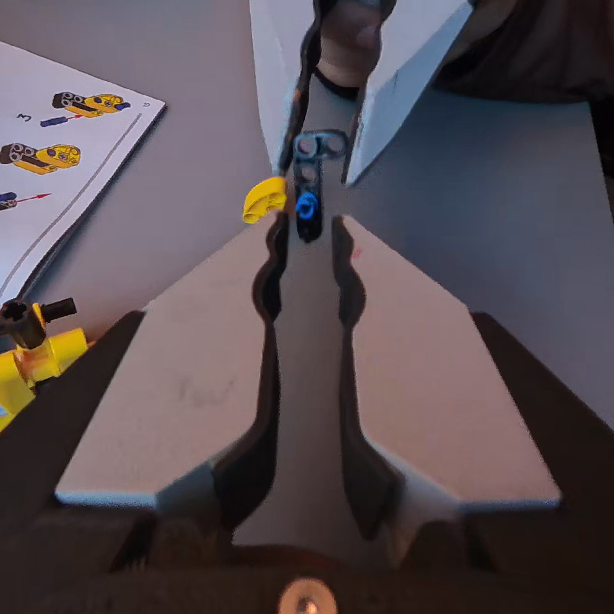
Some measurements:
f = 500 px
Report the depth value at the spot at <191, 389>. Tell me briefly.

About 81 mm from the camera.

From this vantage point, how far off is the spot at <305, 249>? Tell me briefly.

208 mm, roughly.

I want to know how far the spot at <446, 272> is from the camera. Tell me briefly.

220 mm from the camera.

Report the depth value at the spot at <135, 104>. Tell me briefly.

220 mm from the camera.

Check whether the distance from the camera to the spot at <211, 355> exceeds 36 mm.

Yes

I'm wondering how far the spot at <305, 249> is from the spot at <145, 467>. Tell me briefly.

Close to 147 mm.

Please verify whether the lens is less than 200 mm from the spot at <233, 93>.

No

